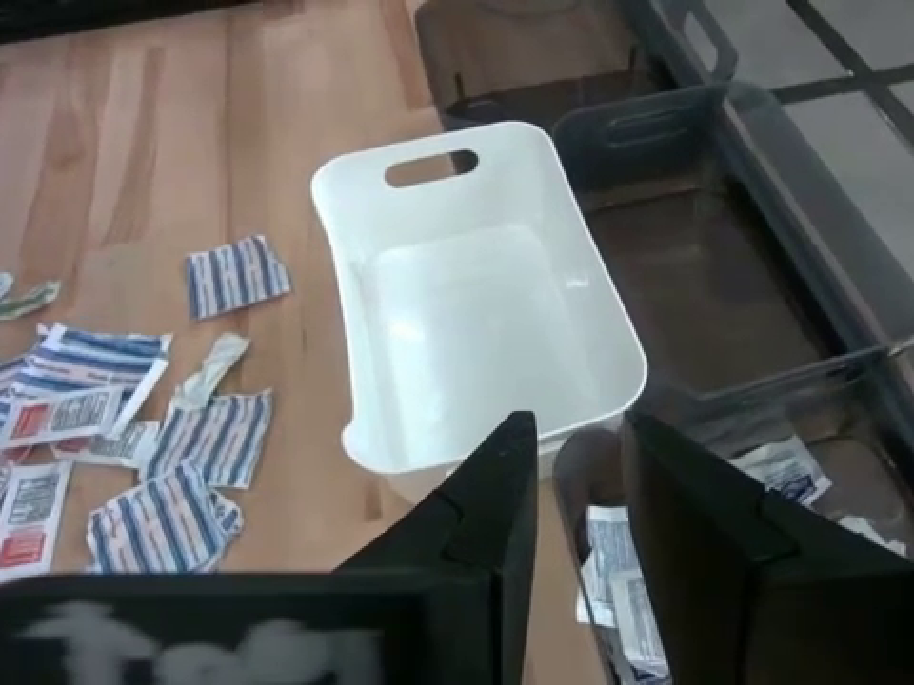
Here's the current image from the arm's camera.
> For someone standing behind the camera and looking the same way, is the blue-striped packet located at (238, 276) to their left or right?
Left.
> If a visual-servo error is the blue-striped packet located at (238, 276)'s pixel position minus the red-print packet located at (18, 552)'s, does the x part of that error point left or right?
Right.
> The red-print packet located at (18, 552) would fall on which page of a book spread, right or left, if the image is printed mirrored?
Right.
